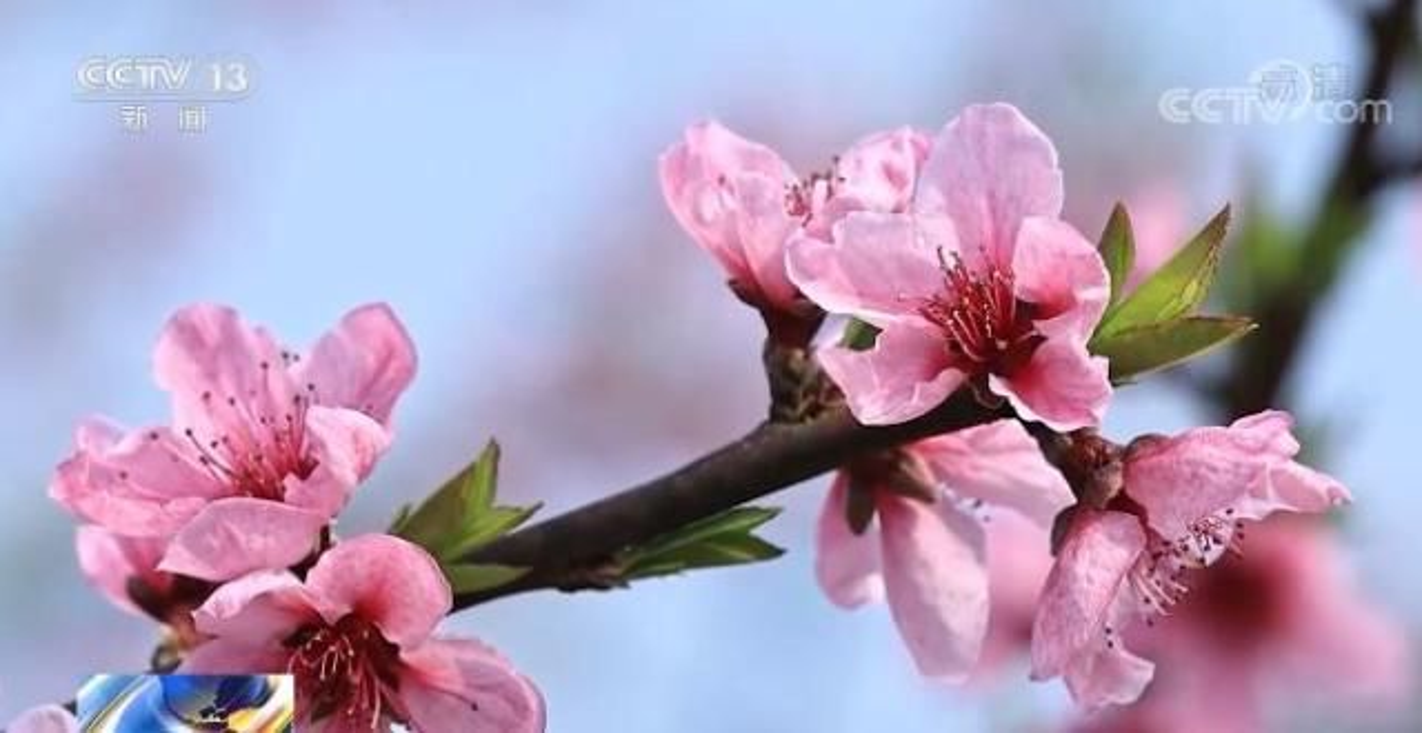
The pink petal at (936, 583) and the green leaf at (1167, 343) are five centimetres apart.
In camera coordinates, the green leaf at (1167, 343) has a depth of thirty centimetres.
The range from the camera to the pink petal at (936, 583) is thirty-four centimetres.
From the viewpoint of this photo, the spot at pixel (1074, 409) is thirty centimetres away.
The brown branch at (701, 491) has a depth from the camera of thirty-one centimetres.
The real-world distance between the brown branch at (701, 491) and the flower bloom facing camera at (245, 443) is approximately five centimetres.
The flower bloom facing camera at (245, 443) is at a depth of thirty-three centimetres.
